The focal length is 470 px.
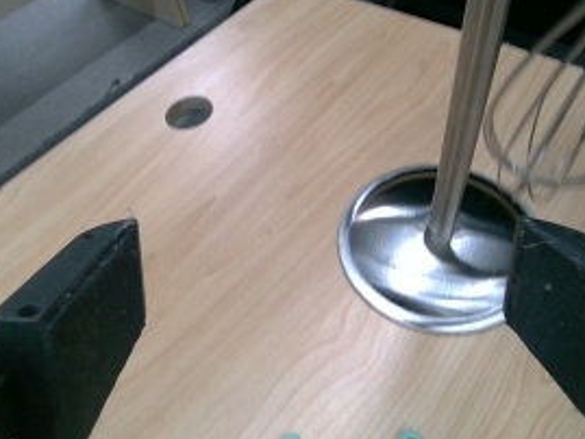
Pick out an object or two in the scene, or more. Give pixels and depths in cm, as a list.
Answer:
- pole (470, 96): 23.5 cm

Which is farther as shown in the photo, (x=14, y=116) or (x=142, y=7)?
(x=142, y=7)

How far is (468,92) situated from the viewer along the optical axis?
23.3 cm

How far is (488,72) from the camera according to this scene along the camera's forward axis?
0.735 feet

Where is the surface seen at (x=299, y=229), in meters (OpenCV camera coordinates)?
(0.005, 0.008, 0.376)

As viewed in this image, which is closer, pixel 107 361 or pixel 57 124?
pixel 107 361

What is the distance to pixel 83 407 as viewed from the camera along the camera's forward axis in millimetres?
72

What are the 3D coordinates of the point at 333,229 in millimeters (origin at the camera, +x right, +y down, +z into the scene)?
(32, 8, 373)

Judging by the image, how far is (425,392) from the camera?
0.29 metres

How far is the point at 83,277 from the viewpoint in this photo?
0.237 feet

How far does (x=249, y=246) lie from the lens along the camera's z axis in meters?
0.37

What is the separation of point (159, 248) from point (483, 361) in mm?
251

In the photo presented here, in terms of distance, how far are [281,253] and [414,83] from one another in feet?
0.73

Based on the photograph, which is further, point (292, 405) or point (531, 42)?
point (531, 42)

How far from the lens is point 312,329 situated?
32.7 cm

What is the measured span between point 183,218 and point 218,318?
99 millimetres

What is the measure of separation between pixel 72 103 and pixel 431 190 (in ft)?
4.51

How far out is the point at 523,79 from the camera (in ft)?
1.46
